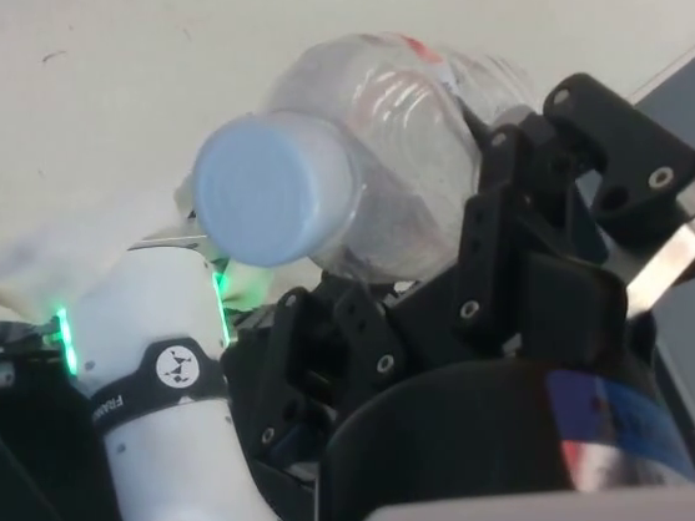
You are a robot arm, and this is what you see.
* **the spot at x=9, y=307 or the spot at x=16, y=200 farther away:** the spot at x=9, y=307
* **the spot at x=92, y=267 range from camera:** 637 mm
* **larger camera distance the spot at x=49, y=124 or the spot at x=51, y=241:** the spot at x=51, y=241
* **range to the spot at x=132, y=147:** 552 mm
* **the spot at x=45, y=281 camera depth:** 645 mm
